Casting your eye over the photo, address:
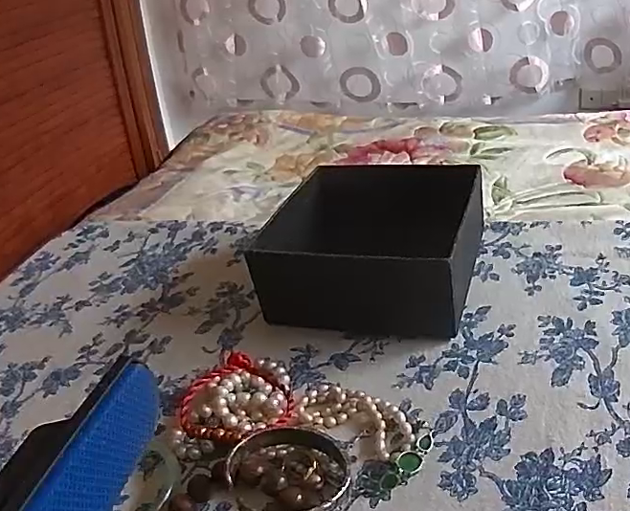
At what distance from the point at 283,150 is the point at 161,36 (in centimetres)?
126.7

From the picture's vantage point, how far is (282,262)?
35.1 cm

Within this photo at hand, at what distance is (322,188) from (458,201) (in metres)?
0.104

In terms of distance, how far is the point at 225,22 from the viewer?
225.2cm

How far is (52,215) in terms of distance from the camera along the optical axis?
3.973ft

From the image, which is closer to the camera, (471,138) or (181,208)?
(181,208)

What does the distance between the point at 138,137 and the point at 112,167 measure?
15.1 centimetres

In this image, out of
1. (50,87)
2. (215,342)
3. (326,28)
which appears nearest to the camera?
(215,342)

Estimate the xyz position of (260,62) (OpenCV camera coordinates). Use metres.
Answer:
(-0.232, -0.775, 2.304)

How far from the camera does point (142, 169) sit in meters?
1.552

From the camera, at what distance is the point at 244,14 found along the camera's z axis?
7.268 feet

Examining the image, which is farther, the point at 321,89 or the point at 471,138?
the point at 321,89

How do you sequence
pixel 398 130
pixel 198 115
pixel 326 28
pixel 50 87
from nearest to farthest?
pixel 50 87 < pixel 398 130 < pixel 326 28 < pixel 198 115

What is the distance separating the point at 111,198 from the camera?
1376 millimetres

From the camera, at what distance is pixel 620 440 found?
0.247 metres

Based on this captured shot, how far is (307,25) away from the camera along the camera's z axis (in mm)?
2171

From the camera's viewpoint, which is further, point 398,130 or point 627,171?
point 398,130

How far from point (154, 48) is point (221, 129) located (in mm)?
1086

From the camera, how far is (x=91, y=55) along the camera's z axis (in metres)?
1.316

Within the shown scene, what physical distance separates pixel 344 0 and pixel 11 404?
80.80 inches

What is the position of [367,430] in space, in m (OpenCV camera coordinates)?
(0.025, 0.089, 0.290)

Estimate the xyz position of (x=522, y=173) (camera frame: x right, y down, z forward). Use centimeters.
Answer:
(43.4, -16.9, 117.8)

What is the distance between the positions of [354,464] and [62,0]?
1292mm
